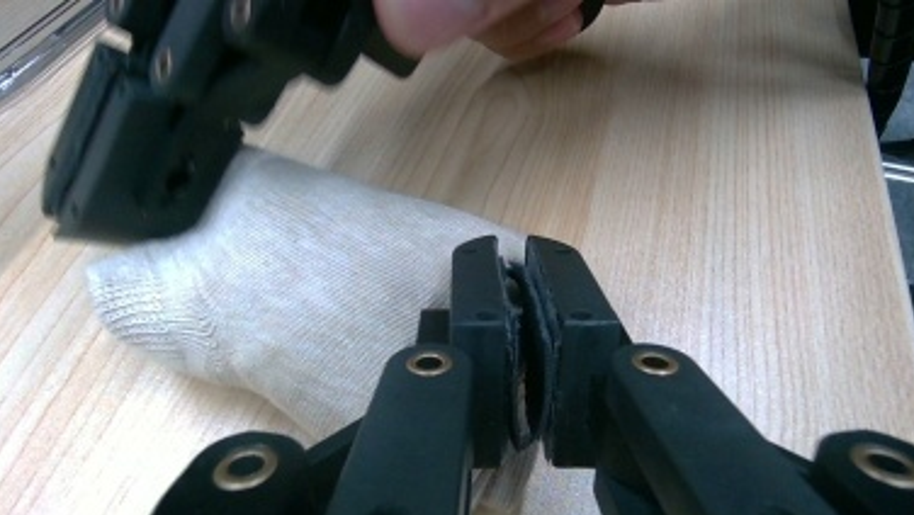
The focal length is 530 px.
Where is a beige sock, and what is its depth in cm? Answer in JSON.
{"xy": [275, 300], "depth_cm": 9.7}
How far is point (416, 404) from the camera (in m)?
0.06
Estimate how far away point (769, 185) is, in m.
0.15
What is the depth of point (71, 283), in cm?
13.5
